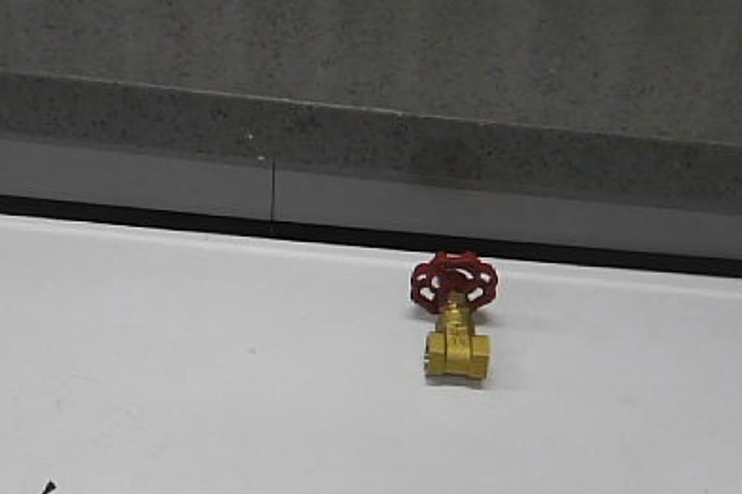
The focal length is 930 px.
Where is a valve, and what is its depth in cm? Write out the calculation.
Position in the image: (457, 282)
Edge pixels: (446, 373), (456, 254)
Apparent span = √((456 - 446)² + (373 - 254)²) = 119 px
True span ≈ 7.1 cm
Depth = focal length × true span / apparent span = 930 × 7.1 / 119 = 55.5 cm
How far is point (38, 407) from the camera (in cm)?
47.5
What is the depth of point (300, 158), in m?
0.57
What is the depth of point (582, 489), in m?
0.47
